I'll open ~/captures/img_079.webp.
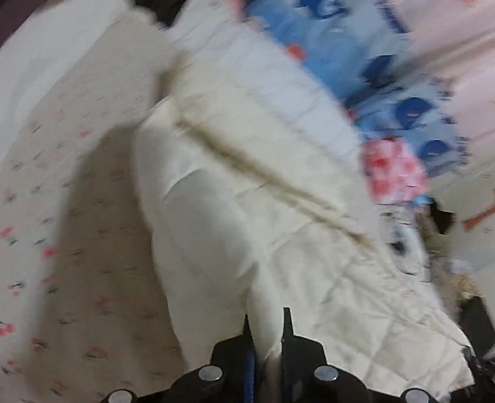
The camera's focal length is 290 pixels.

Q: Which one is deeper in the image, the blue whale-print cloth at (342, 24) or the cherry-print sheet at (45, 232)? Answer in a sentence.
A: The blue whale-print cloth lies farther out.
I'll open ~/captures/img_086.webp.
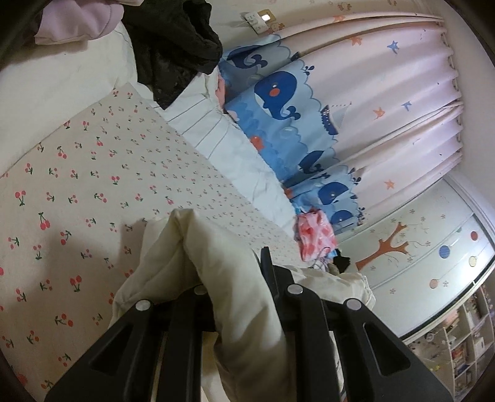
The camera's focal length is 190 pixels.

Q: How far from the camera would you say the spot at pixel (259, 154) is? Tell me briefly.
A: About 100.3cm from the camera.
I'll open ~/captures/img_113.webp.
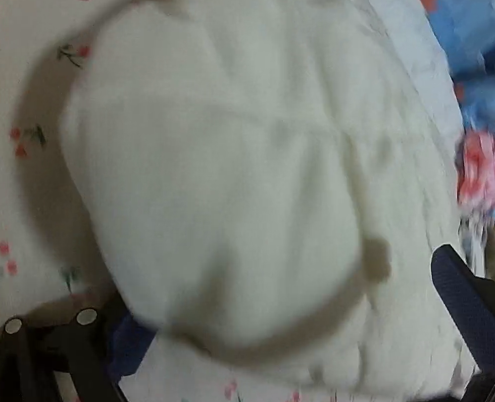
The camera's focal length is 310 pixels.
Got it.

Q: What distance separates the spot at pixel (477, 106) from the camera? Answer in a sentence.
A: The depth is 83.0cm.
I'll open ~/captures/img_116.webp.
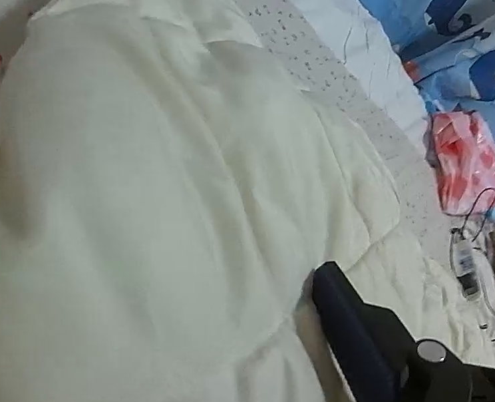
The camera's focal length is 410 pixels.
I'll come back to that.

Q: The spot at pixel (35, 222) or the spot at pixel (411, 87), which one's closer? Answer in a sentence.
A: The spot at pixel (35, 222) is closer.
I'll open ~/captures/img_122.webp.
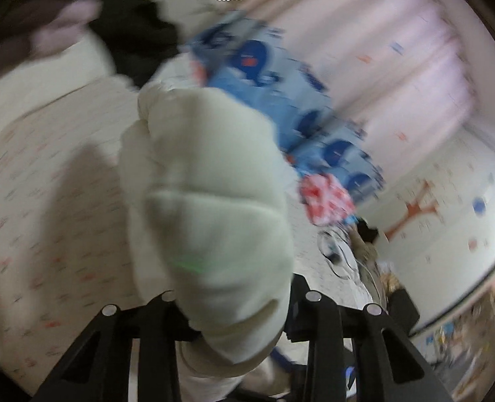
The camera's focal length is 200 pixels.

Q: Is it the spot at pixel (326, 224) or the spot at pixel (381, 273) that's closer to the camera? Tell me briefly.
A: Going with the spot at pixel (326, 224).
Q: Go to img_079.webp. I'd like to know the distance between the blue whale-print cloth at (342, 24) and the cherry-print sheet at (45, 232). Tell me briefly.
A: Just about 118.7cm.
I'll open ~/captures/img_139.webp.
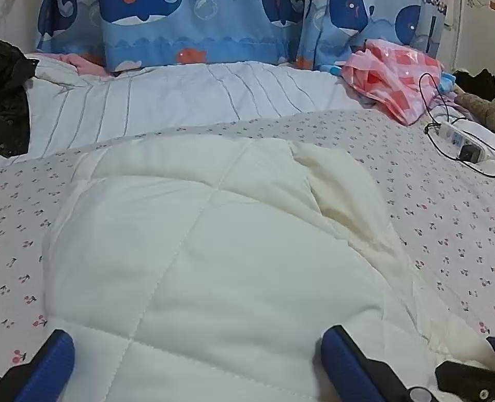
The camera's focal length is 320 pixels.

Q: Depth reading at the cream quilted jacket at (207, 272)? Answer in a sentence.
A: The camera is 11.9cm from the cream quilted jacket at (207, 272).
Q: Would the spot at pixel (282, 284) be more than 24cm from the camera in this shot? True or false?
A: False
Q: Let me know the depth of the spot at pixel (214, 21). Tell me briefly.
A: About 93.5cm.
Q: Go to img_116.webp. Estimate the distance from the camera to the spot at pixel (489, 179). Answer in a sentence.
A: Its depth is about 109.7cm.
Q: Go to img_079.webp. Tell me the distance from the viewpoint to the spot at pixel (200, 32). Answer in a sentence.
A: It's roughly 66.9cm from the lens.
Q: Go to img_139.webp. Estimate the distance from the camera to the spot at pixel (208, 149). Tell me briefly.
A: Somewhere near 18.1cm.
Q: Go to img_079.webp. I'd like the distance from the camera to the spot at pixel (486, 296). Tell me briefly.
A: 124.4cm, roughly.
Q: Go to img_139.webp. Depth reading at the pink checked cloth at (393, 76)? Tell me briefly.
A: Estimated at 84.1cm.
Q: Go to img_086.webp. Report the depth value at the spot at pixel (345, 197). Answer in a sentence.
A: Its depth is about 132.0cm.
